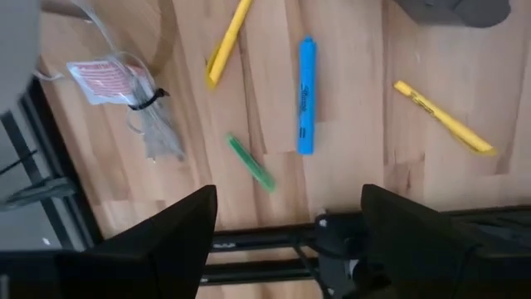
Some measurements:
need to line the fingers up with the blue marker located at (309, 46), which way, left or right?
Right, I think.
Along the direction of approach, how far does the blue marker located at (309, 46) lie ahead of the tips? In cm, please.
Still 19.1 cm.
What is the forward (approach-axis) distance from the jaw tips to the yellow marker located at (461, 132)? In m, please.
About 0.182 m, forward only.
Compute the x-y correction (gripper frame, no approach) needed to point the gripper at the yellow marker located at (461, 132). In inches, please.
It's 7.8 in to the right and 0.9 in down.
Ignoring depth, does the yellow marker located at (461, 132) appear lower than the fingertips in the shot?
No.
